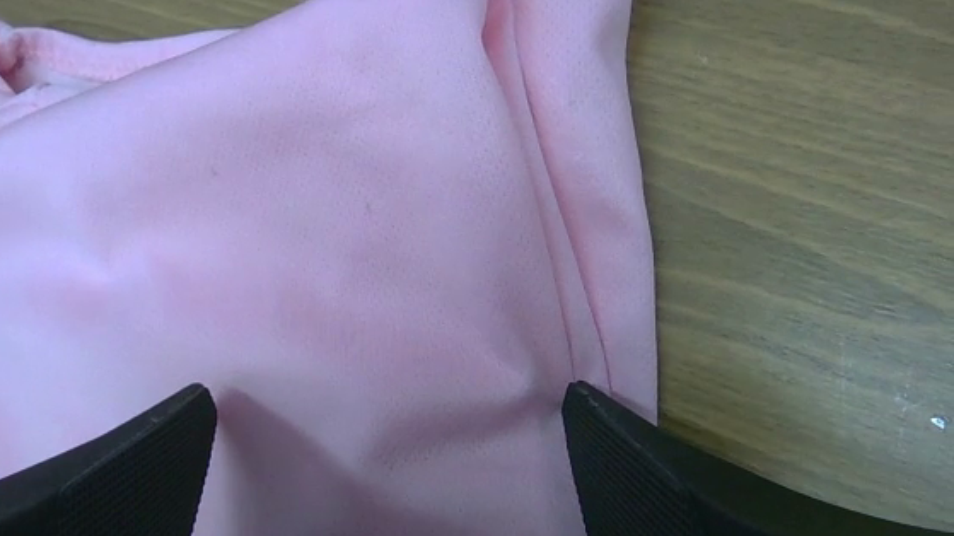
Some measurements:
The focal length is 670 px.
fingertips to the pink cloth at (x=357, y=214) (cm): 4
